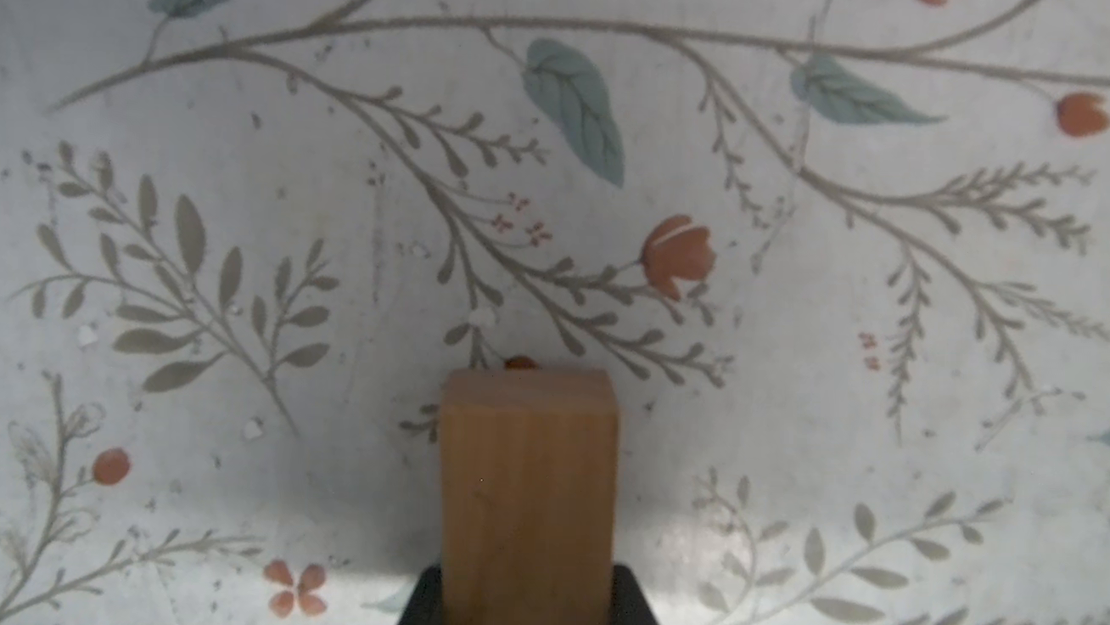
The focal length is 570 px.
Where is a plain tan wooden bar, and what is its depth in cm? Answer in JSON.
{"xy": [496, 495], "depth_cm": 8.1}
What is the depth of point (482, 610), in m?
0.08
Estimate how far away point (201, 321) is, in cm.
9.4
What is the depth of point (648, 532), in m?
0.10
